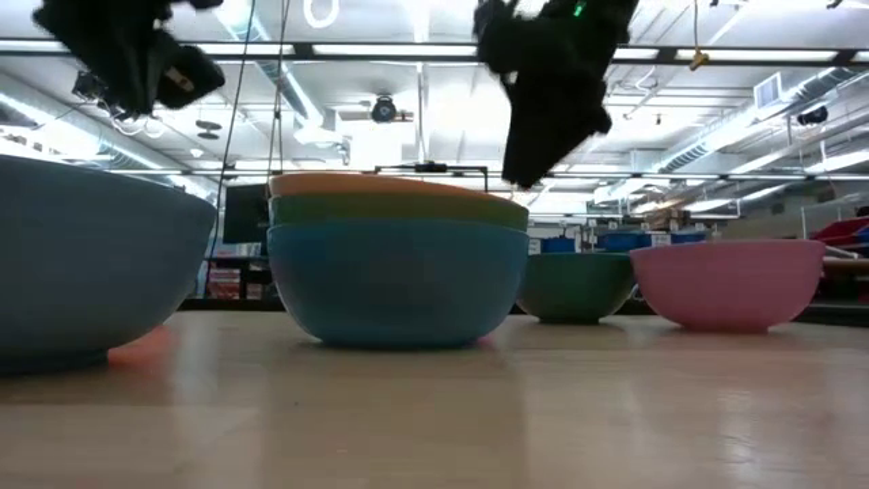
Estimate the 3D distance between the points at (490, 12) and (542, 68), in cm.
7.3
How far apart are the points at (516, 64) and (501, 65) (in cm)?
1.4
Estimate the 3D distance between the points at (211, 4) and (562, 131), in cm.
31.0
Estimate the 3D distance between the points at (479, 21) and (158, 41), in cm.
24.6
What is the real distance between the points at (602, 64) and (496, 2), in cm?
9.5
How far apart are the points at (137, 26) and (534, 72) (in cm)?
30.4
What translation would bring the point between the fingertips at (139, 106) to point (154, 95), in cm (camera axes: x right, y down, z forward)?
0.3, -1.1, 1.2
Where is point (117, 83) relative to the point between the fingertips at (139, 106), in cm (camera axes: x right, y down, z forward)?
-1.0, -1.3, -0.7
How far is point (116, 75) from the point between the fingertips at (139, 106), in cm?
2.3
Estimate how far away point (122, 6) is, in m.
0.300
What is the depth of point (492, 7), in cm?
34.7
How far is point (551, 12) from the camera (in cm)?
34.5
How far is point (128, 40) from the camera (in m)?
0.307
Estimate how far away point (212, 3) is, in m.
0.363
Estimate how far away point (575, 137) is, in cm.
37.2
